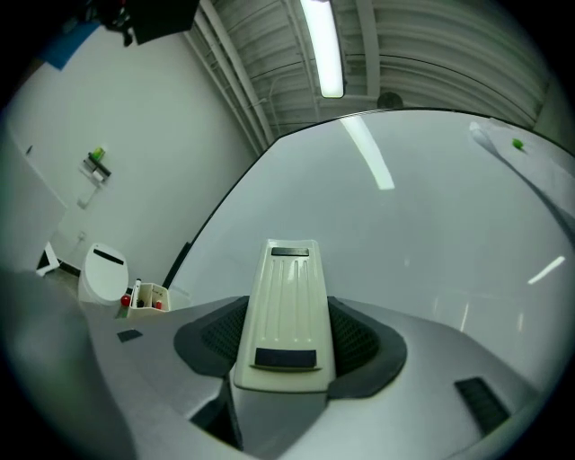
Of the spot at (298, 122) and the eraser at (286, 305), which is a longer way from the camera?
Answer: the spot at (298, 122)
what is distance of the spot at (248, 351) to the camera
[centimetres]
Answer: 6.0 centimetres
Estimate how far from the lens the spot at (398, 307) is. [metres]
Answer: 0.086 metres
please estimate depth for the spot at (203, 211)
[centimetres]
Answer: 173.6 centimetres
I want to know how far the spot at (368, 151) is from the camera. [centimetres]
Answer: 21.0 centimetres
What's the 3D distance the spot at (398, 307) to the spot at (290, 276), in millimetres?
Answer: 96 millimetres
